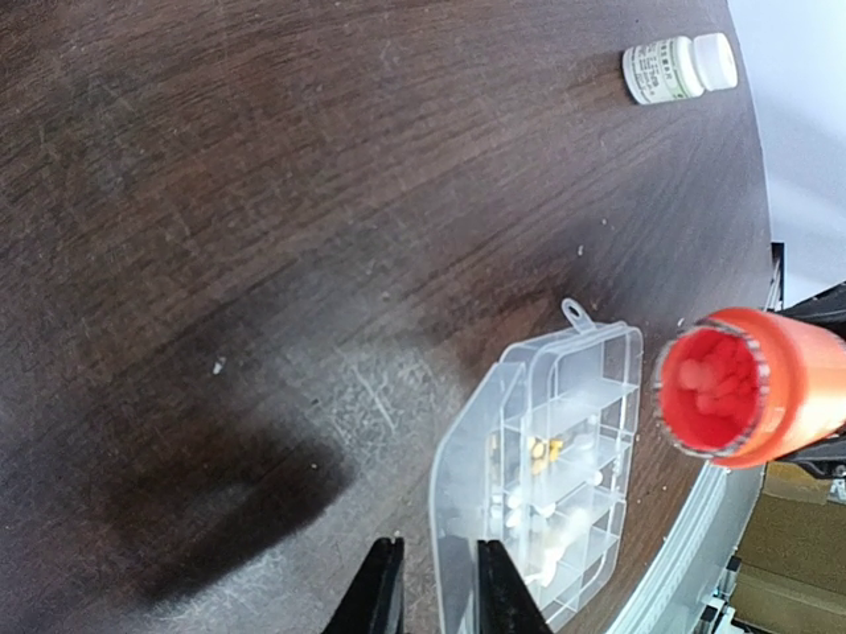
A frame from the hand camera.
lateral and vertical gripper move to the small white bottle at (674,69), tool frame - Right: 10.2 cm and up: 12.8 cm.
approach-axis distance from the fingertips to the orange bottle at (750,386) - 2.2 cm.
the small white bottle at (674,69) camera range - 15.2 cm.
